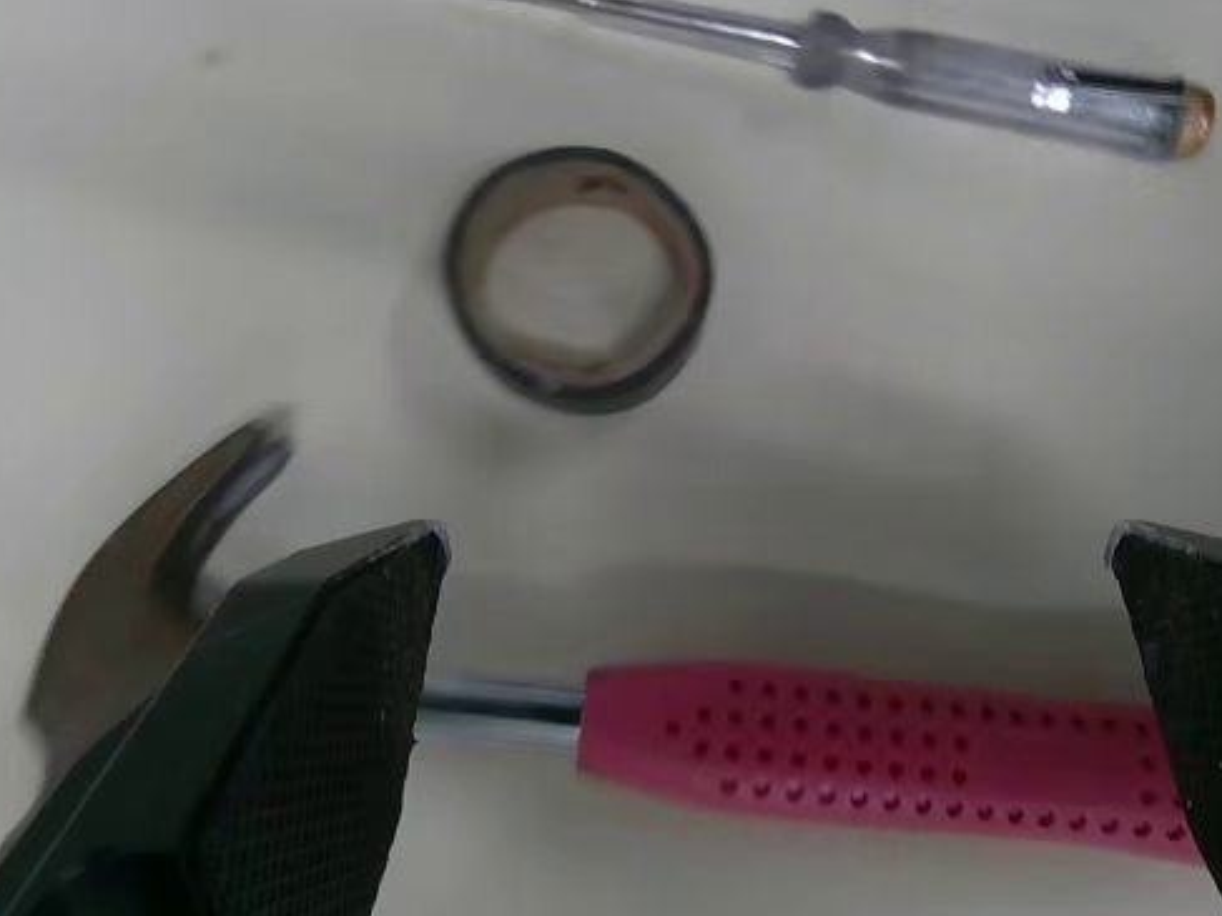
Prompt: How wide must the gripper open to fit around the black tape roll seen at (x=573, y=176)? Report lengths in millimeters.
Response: 42 millimeters

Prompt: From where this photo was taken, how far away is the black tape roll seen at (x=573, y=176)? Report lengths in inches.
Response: It's roughly 6.2 inches from the lens.

